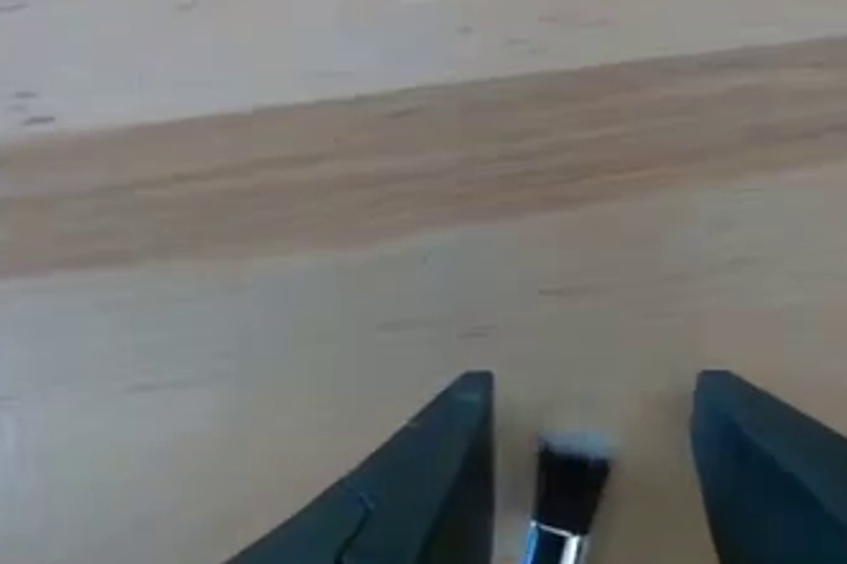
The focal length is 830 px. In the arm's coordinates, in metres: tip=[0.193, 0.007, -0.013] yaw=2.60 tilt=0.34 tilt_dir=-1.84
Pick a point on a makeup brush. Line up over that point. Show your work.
Makeup brush: pixel (552, 547)
Where the gripper would land: (614, 405)
Error right in the image ≈ -0.009 m
Error up in the image ≈ -0.020 m
Image right, in the arm's axes = (cos(yaw), sin(yaw)) = (cos(2.60), sin(2.60)) = (-0.857, 0.516)
Image up, in the arm's axes = (-sin(yaw), cos(yaw)) = (-0.516, -0.857)
Move = error right × image right + error up × image up = -0.009 × (-0.857, 0.516) + (-0.020) × (-0.516, -0.857) = (0.018, 0.012) m
Target = tip + move = (0.193, 0.007) + (0.018, 0.012) = (0.211, 0.019) m
Length of the move = √(0.018² + 0.012²) = 0.022 m
Lined up before moving (within 0.02 m)? 0.022 ≥ 0.02, so no
